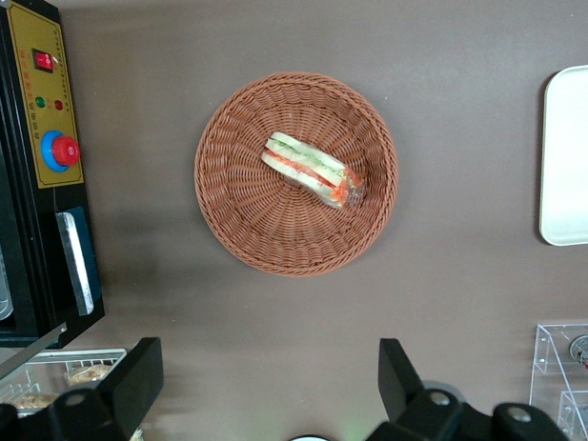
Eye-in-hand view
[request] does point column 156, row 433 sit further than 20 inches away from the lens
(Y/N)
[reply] Y
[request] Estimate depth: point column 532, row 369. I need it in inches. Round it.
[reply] Around 25 inches.
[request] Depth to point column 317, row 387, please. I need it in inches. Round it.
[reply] I'd say 26 inches.
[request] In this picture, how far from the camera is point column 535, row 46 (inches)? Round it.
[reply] Approximately 21 inches.
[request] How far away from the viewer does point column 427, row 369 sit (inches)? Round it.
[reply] Approximately 26 inches.
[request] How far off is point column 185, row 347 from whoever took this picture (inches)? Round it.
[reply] Close to 27 inches.
